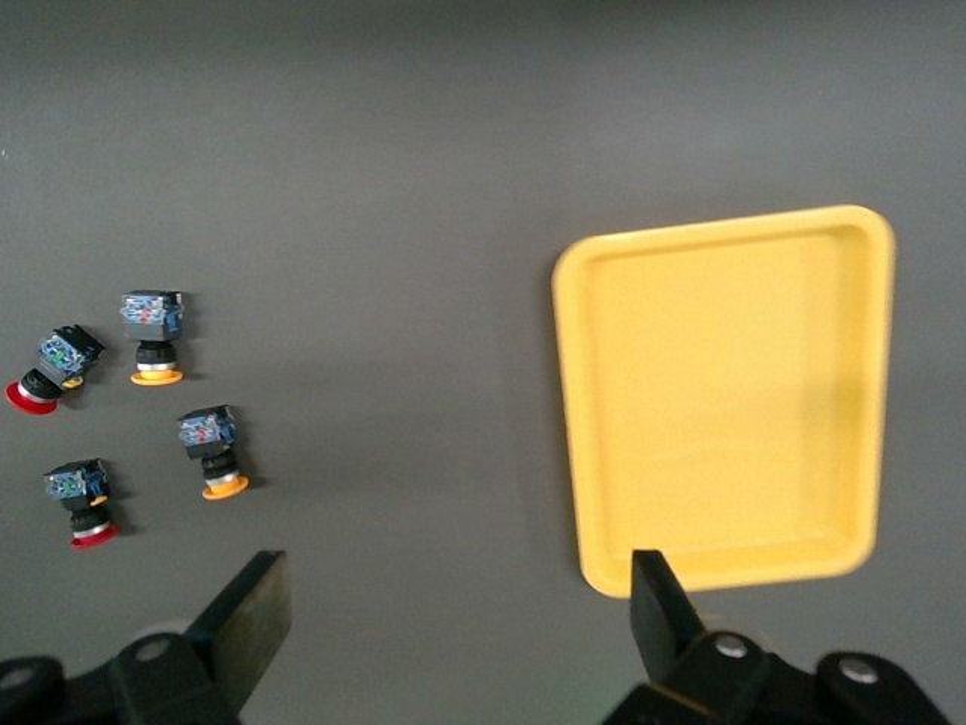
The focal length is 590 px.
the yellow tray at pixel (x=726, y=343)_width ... 0.268 metres
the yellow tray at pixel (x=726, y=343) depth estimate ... 0.504 metres
